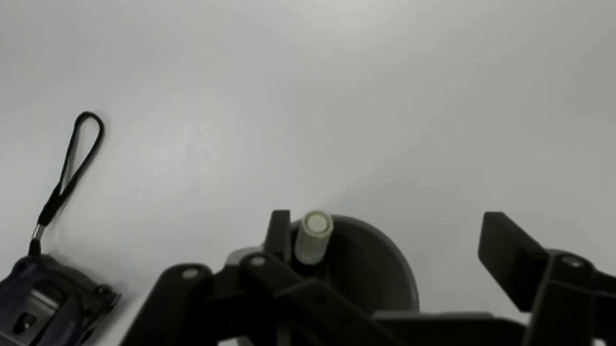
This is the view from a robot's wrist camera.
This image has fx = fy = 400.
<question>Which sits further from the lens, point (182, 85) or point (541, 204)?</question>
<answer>point (541, 204)</answer>
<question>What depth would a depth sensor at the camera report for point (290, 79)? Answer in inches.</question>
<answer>12.8 inches</answer>
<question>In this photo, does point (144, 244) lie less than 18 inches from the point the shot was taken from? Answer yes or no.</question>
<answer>yes</answer>
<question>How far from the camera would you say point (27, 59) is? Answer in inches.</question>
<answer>11.3 inches</answer>
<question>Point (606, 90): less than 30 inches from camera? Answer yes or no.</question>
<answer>yes</answer>
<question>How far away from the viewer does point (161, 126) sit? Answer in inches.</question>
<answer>11.7 inches</answer>
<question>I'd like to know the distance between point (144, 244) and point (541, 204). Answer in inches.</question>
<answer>13.1 inches</answer>
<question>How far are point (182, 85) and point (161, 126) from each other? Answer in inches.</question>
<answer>1.4 inches</answer>
